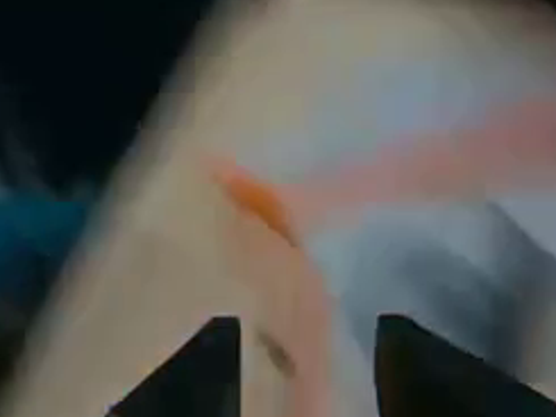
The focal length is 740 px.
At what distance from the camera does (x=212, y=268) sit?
1.272 feet

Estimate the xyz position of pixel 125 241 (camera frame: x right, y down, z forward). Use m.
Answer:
(-0.085, 0.018, 0.401)

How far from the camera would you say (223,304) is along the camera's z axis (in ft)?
1.217

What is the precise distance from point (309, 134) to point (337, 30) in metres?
0.120

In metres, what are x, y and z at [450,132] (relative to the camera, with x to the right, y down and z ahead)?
(0.106, -0.047, 0.462)

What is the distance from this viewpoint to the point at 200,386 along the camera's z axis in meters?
0.079

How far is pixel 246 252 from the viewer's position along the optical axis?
0.395 metres

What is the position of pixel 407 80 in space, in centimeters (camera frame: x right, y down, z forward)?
(8.6, -8.6, 50.0)

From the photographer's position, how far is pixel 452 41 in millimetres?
530

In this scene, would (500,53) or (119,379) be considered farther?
(500,53)

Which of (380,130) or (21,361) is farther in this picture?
(380,130)

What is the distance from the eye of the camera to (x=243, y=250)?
397mm

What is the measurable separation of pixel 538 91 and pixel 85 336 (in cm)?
32.7

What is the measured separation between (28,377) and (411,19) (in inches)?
14.82

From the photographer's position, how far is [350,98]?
0.487m

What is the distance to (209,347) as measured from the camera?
91 millimetres

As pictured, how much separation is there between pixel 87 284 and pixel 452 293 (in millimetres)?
189

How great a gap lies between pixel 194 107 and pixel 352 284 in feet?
0.577

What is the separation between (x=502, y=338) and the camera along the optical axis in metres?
0.356

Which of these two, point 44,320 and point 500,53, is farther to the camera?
point 500,53

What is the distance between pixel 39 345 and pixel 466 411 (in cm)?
31.4
